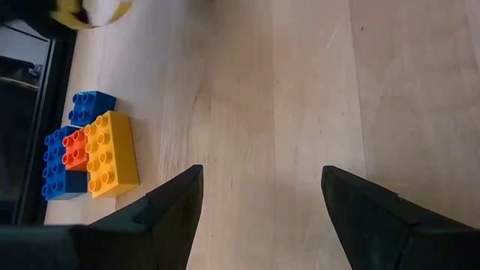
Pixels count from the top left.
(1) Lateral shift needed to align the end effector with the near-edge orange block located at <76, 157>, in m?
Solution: left: 0.152
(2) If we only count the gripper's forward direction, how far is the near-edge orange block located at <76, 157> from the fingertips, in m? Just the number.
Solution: 0.090
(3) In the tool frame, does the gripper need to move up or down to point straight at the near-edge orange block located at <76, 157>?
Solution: down
